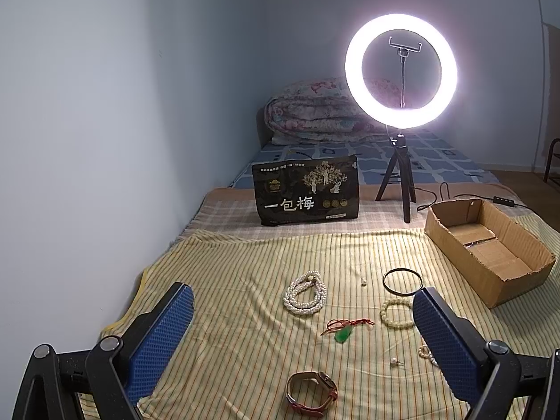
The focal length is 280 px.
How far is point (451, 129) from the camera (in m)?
1.717
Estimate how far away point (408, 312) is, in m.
0.373
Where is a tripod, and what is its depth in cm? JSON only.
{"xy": [401, 159], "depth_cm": 60.4}
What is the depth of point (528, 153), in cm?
167.1
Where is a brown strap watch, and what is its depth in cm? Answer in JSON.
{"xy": [322, 380], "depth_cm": 27.9}
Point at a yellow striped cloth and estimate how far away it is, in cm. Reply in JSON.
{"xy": [216, 412], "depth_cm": 25.1}
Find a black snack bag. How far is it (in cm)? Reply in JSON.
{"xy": [293, 191], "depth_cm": 61.5}
